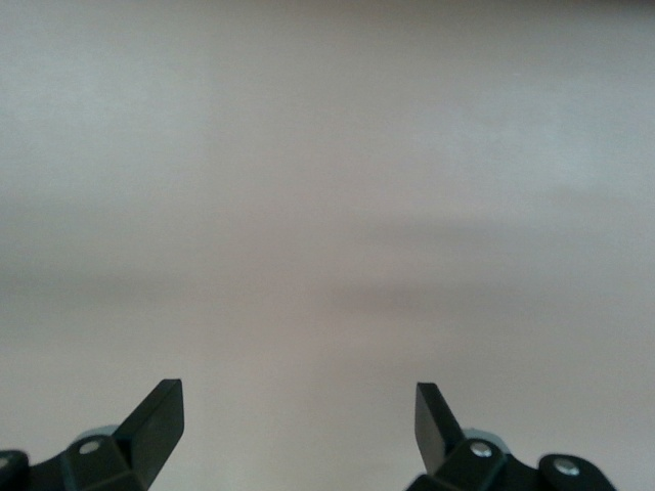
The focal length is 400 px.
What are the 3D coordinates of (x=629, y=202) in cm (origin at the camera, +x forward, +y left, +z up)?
(52.5, -40.1, 6.0)

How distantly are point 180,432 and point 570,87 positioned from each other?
0.558 metres

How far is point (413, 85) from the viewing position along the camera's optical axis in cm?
46.7

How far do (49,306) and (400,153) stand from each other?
1.532ft

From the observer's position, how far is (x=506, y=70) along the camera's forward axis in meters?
0.474

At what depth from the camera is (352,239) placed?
49.9cm

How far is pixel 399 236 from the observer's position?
505 mm

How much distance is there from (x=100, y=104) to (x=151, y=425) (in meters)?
0.431

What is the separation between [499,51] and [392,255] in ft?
0.905

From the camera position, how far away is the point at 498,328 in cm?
54.6

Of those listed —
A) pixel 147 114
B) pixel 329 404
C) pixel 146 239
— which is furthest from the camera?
pixel 329 404

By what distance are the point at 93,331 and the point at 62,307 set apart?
0.046m

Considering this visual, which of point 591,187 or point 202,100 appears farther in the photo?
point 591,187

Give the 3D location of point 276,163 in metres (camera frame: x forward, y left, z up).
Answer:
(0.471, 0.063, 0.100)

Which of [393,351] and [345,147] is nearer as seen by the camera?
[345,147]

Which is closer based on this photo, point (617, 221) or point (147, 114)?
point (147, 114)

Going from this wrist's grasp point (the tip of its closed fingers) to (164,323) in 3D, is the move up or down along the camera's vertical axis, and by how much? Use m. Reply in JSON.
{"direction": "down", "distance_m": 0.037}

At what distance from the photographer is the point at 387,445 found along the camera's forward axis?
1.868ft

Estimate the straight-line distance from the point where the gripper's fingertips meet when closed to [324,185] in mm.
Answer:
345

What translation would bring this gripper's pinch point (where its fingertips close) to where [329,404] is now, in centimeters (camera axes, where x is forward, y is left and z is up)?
(38.2, -0.9, -15.8)

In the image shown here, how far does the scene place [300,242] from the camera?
494 mm

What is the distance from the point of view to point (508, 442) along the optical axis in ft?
1.928

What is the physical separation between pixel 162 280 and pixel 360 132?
0.991 feet

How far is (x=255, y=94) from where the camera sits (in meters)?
0.452

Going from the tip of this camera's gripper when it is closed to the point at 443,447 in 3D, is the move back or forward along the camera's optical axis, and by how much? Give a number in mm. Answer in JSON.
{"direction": "back", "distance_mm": 50}

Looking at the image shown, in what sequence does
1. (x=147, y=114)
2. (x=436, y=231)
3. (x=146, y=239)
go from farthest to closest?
(x=436, y=231) > (x=146, y=239) > (x=147, y=114)

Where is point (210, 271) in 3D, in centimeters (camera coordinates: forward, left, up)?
(49.0, 14.8, -3.0)
